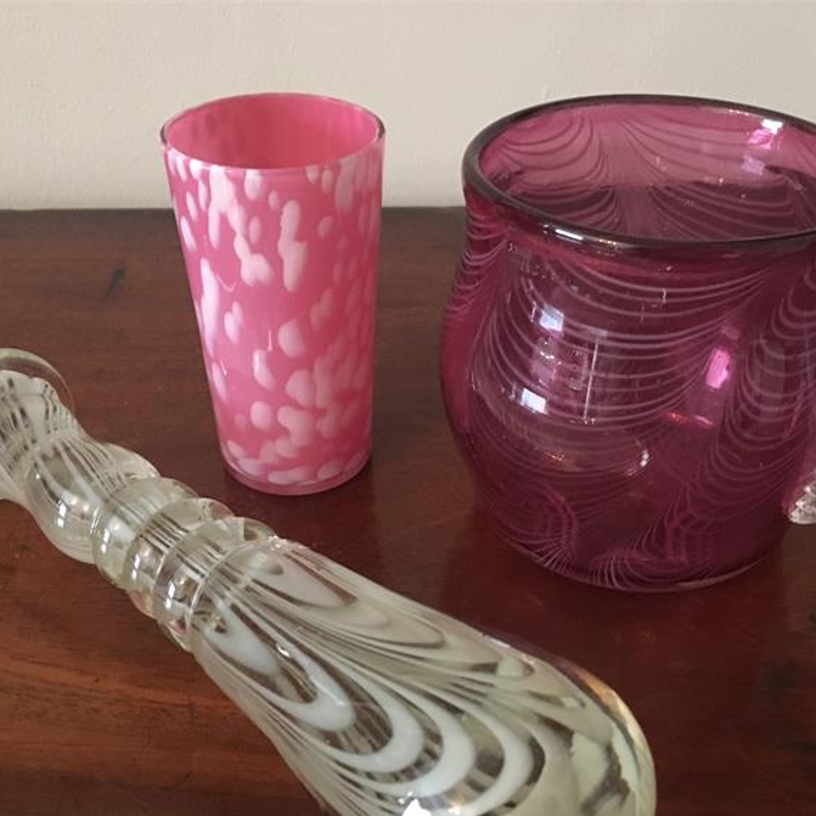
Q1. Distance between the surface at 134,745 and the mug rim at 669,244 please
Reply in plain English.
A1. Roughly 16.1 centimeters.

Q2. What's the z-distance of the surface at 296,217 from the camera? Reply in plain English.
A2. It's about 39.8 centimeters away.

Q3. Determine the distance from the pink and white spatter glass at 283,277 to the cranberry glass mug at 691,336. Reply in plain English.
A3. It comes to 10.5 centimeters.

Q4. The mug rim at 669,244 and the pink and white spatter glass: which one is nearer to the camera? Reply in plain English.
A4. The mug rim sits closer.

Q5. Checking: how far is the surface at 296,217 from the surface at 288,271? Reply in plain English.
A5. Roughly 1.5 centimeters.

